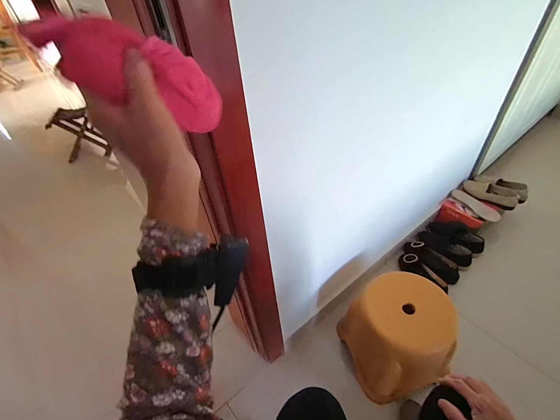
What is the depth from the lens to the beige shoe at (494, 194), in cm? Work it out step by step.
Edge pixels: (462, 183), (519, 204)
Actual size across the view ~ 28.3 cm
Size in pixels = sqrt((519 - 462)**2 + (204 - 183)**2) = 61 px
Focal length ~ 290 px
Distance from the camera = focal length * actual size / size in pixels = 290 * 28.3 / 61 = 134.5 cm
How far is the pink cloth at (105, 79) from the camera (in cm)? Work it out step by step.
Edge pixels: (16, 25), (222, 105)
Actual size across the view ~ 18.4 cm
Size in pixels = sqrt((222 - 16)**2 + (105 - 25)**2) = 221 px
Distance from the camera = focal length * actual size / size in pixels = 290 * 18.4 / 221 = 24.1 cm
